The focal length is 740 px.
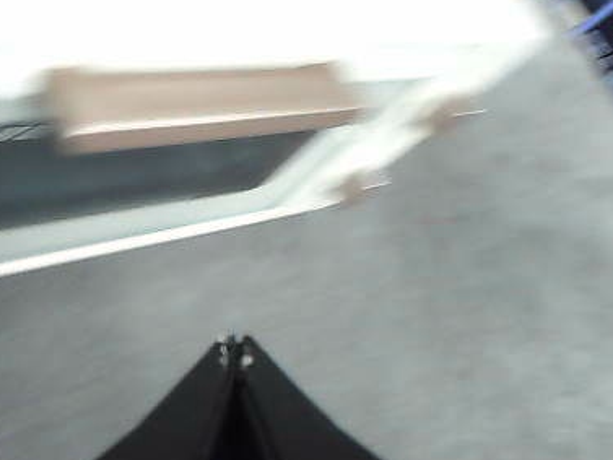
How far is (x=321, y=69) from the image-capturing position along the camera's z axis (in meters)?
0.29

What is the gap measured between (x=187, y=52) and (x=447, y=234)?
40.4 cm

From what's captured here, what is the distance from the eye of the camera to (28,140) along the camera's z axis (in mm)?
251

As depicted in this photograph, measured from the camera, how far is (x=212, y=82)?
252mm

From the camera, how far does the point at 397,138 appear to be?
42.9 centimetres

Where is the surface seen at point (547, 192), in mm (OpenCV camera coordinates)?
(229, -36, 734)

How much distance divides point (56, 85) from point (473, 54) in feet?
0.71

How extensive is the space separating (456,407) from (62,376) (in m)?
0.28

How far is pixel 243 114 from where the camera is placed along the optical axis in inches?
9.89

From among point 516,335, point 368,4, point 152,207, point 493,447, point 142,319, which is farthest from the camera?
point 516,335

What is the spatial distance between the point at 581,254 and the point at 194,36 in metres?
0.56

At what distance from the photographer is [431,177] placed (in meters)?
0.63

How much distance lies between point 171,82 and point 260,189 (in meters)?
0.18

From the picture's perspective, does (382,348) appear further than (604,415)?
No

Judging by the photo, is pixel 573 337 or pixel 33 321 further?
pixel 573 337

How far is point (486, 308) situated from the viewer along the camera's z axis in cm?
59.5

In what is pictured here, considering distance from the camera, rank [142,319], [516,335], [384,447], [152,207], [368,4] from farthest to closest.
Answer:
[516,335] → [384,447] → [142,319] → [152,207] → [368,4]

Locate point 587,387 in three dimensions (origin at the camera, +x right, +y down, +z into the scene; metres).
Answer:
(0.224, 0.126, 0.624)

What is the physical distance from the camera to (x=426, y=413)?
50.3 cm

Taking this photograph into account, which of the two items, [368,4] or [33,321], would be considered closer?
[368,4]

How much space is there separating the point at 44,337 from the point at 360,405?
0.20 metres

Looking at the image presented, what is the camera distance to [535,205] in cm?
71.0

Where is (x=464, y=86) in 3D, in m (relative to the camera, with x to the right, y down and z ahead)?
(0.082, -0.075, 0.397)
